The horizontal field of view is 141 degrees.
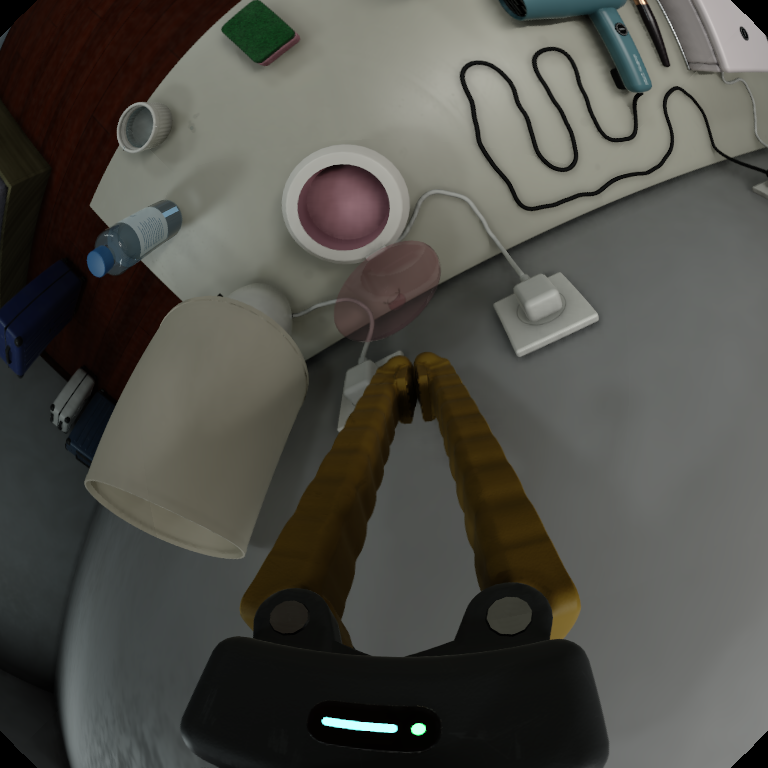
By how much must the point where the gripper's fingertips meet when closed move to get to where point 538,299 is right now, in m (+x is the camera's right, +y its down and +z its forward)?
(0.109, -0.071, 0.005)

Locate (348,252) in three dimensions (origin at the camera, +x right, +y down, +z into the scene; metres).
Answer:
(-0.037, -0.137, 0.303)

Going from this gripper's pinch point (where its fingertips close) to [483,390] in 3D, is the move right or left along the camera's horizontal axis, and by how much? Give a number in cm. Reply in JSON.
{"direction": "right", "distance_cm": 6.2}

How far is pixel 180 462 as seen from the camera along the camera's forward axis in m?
0.179

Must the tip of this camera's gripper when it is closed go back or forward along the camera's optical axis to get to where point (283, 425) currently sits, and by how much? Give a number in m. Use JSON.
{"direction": "forward", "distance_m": 0.056}

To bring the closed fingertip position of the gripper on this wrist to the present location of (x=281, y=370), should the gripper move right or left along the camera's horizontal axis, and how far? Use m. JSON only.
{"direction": "left", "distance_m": 0.122}

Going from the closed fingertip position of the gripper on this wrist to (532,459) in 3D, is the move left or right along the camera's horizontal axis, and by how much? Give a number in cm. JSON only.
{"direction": "right", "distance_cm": 7.9}

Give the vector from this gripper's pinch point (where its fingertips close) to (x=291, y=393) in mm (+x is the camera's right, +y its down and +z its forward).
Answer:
(-116, 11, 71)

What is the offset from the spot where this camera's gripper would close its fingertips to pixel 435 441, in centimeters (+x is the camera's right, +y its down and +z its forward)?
(2.0, 5.0, 2.4)

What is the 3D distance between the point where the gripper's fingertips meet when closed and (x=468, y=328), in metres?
0.126

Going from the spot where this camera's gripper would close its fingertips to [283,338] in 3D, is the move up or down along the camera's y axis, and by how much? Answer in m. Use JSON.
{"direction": "up", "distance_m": 0.044}

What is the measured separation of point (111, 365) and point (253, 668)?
258.9cm

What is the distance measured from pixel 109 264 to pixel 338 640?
0.386 metres

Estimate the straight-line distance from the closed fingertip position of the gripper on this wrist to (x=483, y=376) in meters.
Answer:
0.075

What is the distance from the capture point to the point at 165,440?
0.588 feet

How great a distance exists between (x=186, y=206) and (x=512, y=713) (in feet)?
1.653

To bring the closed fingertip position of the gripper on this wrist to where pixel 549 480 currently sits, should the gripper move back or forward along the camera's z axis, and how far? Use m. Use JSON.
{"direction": "back", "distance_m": 0.056}

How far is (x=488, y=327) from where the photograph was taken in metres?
0.304

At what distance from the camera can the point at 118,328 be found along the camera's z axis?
57.27 inches

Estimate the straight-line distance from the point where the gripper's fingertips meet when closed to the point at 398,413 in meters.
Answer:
0.040
